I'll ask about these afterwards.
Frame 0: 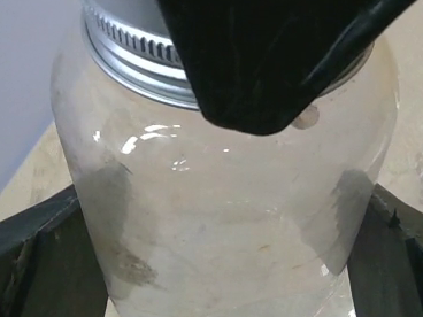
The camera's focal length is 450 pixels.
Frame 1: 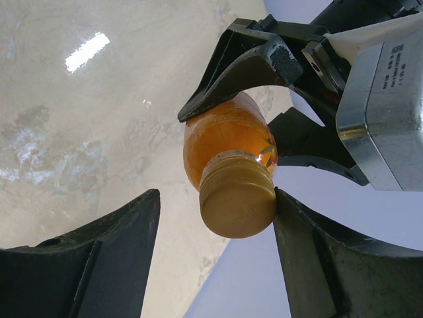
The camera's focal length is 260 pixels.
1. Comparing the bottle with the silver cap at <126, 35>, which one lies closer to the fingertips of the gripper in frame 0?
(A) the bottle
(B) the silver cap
(A) the bottle
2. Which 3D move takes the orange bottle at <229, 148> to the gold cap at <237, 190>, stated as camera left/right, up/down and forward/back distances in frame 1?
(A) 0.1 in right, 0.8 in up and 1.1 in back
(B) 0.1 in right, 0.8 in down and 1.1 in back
(B) 0.1 in right, 0.8 in down and 1.1 in back
